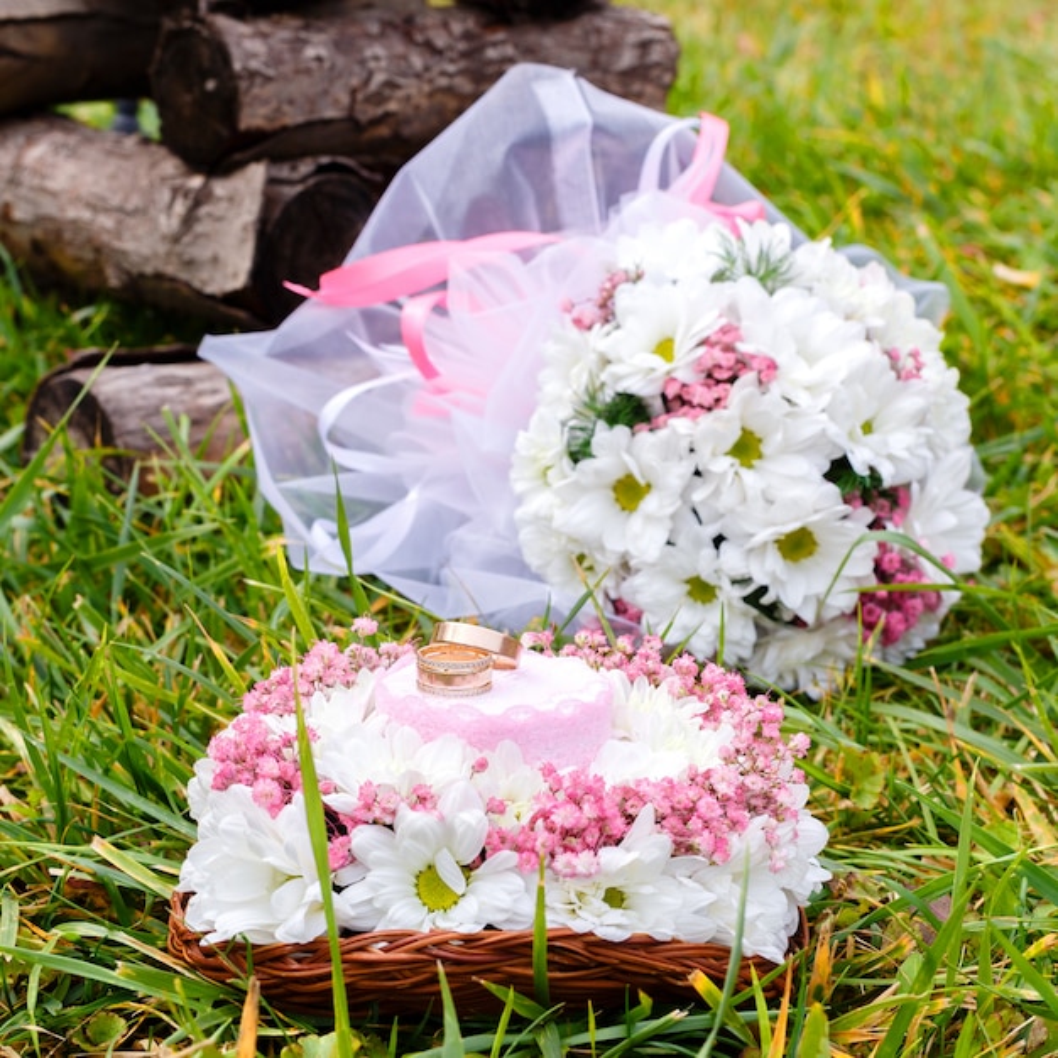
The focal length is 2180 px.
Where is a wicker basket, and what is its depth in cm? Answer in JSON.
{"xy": [463, 969], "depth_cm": 61.1}
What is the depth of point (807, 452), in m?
0.78
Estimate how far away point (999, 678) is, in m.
0.81
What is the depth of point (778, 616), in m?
0.79
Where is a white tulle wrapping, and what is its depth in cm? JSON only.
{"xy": [475, 343], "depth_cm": 86.3}
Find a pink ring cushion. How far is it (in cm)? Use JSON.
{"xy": [512, 708], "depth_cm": 64.7}
